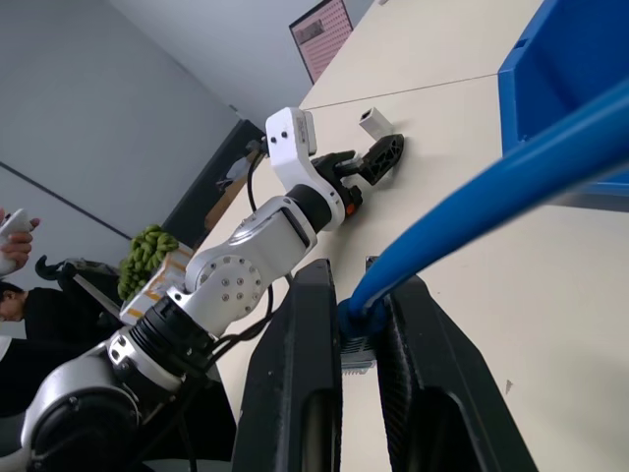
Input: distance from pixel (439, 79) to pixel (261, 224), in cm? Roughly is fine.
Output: 24
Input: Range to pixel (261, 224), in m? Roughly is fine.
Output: 0.31
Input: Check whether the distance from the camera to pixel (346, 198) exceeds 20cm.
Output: yes
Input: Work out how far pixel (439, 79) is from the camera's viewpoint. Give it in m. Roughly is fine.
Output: 0.39
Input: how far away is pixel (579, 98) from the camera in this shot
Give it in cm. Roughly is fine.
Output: 22
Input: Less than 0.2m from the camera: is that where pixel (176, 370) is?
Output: no
